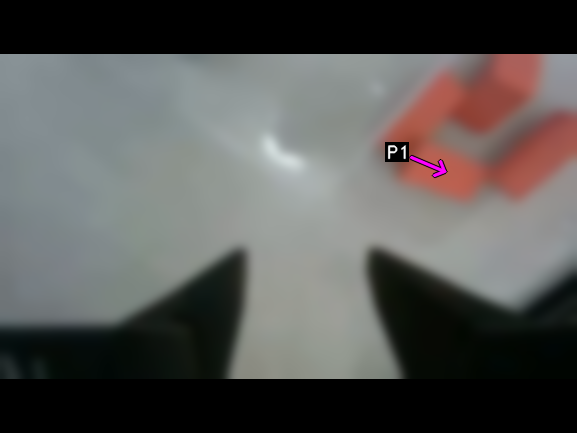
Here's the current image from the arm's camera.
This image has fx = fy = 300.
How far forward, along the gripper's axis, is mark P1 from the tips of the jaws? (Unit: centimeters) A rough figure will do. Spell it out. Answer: eleven centimetres
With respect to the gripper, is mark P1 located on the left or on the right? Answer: right
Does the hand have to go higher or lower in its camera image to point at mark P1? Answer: up
